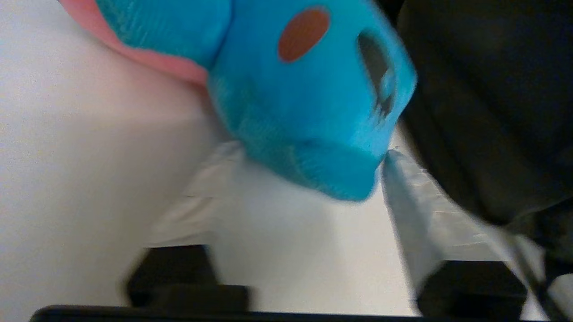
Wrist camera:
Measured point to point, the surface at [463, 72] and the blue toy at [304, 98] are 21.7 centimetres apart.
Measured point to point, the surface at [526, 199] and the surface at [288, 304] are 20.2 centimetres apart.
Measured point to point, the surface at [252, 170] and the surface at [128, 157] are 6.4 centimetres apart.
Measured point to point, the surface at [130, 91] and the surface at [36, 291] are 9.9 centimetres apart.
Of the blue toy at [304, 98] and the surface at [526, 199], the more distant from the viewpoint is the surface at [526, 199].
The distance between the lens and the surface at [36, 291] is 9.8 centimetres.
